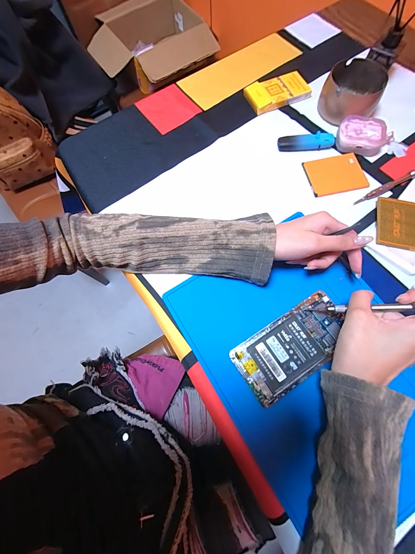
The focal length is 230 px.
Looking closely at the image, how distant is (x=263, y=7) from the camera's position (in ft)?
3.268

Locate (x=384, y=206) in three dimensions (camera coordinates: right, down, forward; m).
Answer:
(0.246, -0.098, 0.322)

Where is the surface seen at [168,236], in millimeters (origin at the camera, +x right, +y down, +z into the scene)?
(-47, -48, 277)

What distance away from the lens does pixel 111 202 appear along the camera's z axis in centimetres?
35.3

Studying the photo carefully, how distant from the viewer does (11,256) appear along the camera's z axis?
226mm

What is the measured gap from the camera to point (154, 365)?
0.443 m

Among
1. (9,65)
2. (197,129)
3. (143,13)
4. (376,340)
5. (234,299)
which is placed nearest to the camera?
(376,340)

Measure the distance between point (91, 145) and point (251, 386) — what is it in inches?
17.68

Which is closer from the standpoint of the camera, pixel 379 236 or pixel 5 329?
pixel 379 236

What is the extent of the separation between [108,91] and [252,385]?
1059 millimetres

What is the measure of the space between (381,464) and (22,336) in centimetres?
134.9

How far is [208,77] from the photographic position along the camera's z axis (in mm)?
432

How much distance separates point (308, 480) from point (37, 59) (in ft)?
3.749

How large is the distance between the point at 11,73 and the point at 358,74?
79.0 centimetres

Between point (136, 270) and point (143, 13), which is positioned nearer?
point (136, 270)

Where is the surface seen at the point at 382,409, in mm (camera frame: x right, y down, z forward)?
(155, 118, 207)

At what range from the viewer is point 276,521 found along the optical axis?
9.24 inches

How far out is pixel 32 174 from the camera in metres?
0.713

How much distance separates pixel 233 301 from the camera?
0.985 ft

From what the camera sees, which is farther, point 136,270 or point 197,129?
point 197,129

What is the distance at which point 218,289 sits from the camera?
305mm

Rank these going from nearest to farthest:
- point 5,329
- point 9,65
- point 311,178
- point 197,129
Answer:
point 311,178 < point 197,129 < point 9,65 < point 5,329

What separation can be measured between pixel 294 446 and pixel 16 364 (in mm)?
1267
